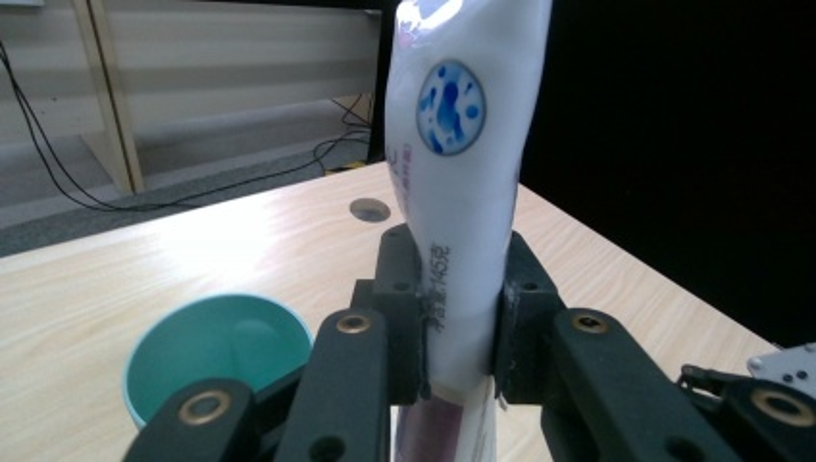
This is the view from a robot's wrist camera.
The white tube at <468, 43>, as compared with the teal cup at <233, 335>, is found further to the right in the image.
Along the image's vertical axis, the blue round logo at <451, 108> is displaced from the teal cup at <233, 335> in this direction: up.
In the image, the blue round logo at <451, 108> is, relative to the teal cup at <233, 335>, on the right.
